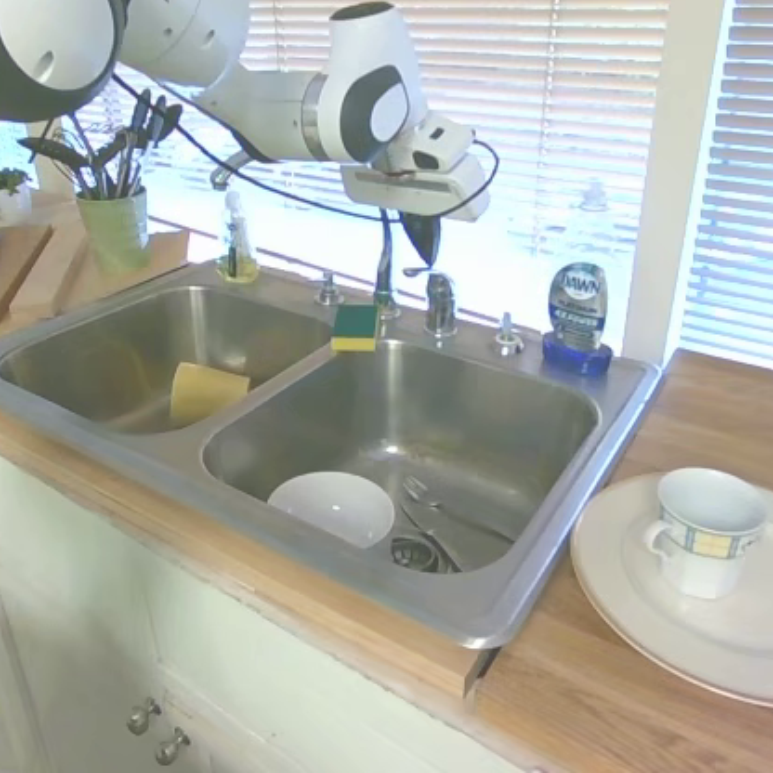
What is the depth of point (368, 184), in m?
0.916
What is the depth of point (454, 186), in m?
0.816
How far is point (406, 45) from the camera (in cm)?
75.8
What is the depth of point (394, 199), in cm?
90.4
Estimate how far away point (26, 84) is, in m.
0.370
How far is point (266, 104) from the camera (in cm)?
74.8
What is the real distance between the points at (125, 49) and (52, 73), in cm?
14.6
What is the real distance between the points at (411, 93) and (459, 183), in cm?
10.9
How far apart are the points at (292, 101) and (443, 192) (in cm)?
21.2
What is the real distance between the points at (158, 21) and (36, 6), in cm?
14.6
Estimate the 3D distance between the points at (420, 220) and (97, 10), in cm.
57.1
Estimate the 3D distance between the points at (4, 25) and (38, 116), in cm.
5.1
